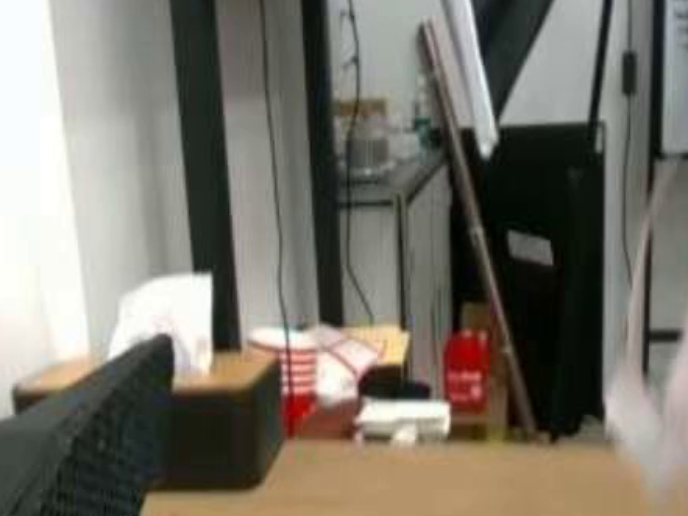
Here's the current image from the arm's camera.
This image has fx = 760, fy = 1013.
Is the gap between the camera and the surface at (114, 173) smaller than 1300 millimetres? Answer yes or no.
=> yes
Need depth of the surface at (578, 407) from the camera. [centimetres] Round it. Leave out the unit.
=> 267
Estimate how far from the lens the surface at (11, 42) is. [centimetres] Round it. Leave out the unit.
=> 81
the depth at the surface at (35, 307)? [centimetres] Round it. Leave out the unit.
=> 80
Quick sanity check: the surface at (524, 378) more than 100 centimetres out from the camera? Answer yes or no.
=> yes
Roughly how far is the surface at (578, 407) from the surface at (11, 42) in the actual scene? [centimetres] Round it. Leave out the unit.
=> 228
